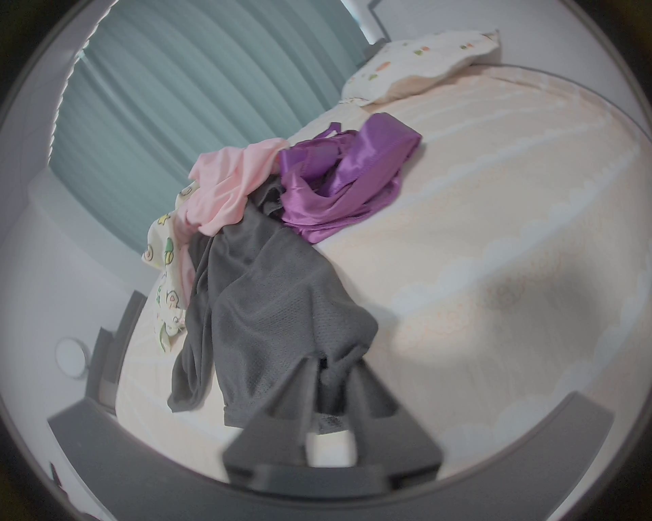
(1) How far into the scene is the surface at <322, 256>, counting from the camera? Tell me briefly.
Solution: 0.139 m from the camera.
(2) Which is closest to the camera between the surface at <432, 370> and the surface at <355, 227>? Answer in a sentence.
Solution: The surface at <432, 370> is the nearer one.
(3) What depth does the camera see the surface at <438, 144> at? Tell me briefly.
Solution: Somewhere near 0.146 m.
(4) Camera distance of the surface at <195, 320>? Answer in a sentence.
Solution: The surface at <195, 320> sits about 0.151 m away.
(5) Work out how far the surface at <478, 210> is from the camera's viewpoint. Answer in a sentence.
Solution: The depth is 0.091 m.
(6) How far is the surface at <197, 395> from me, looking through this camera? Answer in a sentence.
Solution: Its depth is about 0.126 m.
(7) What's the as-the-crow-flies distance from the surface at <478, 210> to the surface at <322, 256>? Answer in a sentence.
Solution: My estimate is 0.118 m.
